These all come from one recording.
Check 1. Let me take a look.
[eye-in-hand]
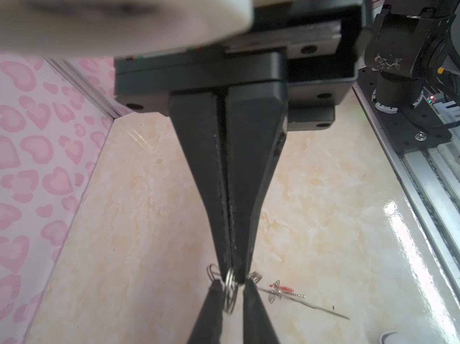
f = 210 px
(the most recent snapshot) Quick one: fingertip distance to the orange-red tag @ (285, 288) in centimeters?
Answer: ~24.4 cm
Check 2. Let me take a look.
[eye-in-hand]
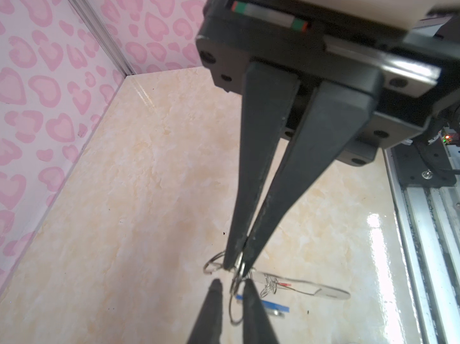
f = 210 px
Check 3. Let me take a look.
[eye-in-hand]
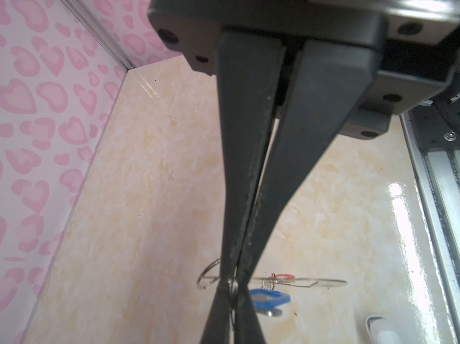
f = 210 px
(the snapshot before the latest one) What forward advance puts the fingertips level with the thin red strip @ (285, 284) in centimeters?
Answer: ~14.6 cm
